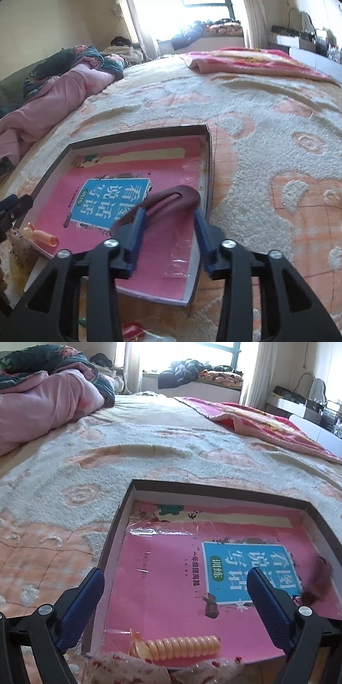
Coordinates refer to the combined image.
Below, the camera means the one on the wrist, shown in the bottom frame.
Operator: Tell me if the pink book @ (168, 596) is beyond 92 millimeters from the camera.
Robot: Yes.
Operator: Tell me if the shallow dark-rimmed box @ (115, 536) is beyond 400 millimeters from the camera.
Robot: No.
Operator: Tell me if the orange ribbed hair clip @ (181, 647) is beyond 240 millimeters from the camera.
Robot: No.
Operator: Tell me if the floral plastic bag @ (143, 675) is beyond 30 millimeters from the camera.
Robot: Yes.
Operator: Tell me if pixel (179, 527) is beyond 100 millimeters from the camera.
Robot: Yes.
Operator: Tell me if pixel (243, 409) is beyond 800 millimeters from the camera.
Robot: Yes.
